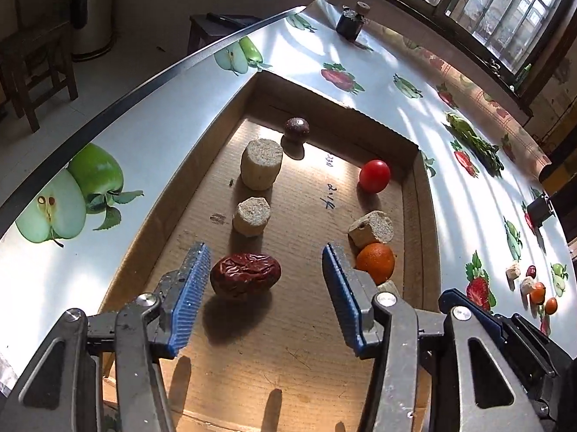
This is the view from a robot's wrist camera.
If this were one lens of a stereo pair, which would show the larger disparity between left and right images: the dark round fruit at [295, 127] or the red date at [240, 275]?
The red date.
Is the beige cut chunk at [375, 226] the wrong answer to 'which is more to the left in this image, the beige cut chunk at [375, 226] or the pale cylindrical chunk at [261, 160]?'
Yes.
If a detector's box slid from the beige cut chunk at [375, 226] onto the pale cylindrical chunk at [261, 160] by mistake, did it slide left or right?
Left.
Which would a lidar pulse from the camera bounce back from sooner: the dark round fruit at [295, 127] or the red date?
The red date.
